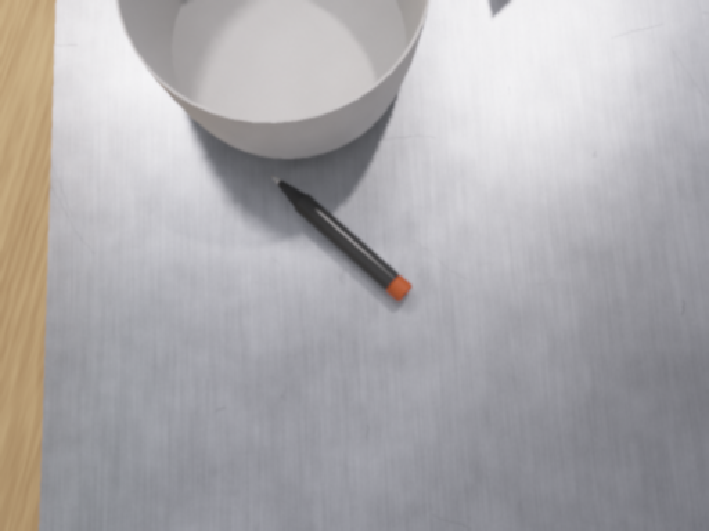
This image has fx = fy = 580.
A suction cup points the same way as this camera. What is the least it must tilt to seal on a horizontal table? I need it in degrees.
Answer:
Approx. 9 degrees.
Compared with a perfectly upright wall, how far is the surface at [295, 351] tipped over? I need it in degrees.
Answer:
Approx. 90 degrees.
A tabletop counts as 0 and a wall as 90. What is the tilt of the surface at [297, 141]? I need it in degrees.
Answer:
Approx. 85 degrees.
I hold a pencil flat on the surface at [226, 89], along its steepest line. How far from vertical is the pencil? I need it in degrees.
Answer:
Approx. 90 degrees.
